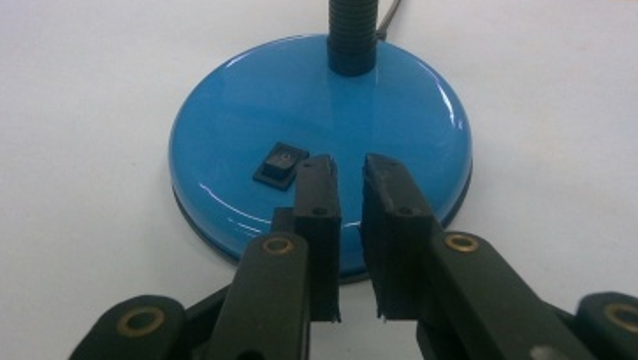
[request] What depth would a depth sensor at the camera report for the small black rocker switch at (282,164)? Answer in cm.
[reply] 15.3
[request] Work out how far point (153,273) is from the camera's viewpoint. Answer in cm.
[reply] 15.8
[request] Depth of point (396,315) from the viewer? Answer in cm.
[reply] 8.2
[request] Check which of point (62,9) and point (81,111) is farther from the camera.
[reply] point (62,9)
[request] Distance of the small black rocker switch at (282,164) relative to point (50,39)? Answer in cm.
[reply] 22.9
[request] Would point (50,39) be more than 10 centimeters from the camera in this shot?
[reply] Yes.
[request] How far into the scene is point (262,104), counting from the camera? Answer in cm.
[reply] 18.0
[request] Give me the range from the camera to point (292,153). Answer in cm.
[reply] 15.8
